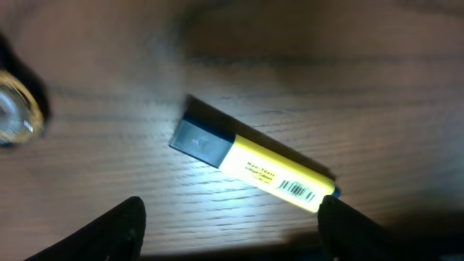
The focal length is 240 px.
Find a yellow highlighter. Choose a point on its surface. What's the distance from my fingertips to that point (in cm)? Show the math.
Where the fingertips would meet: pixel (229, 215), depth ≈ 9.5 cm
Yellow highlighter: pixel (245, 160), depth ≈ 14.3 cm
Forward = object depth − fingertip depth = 14.3 − 9.5 = 4.8 cm
Right of the fingertips ≈ 1.0 cm
Down from the fingertips ≈ -1.6 cm
Distance = √(forward² + right² + down²) = √(4.8² + 1.0² + (-1.6)²) = 5.2 cm
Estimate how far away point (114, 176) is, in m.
0.162
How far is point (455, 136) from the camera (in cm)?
15.6
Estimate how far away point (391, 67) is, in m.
0.141
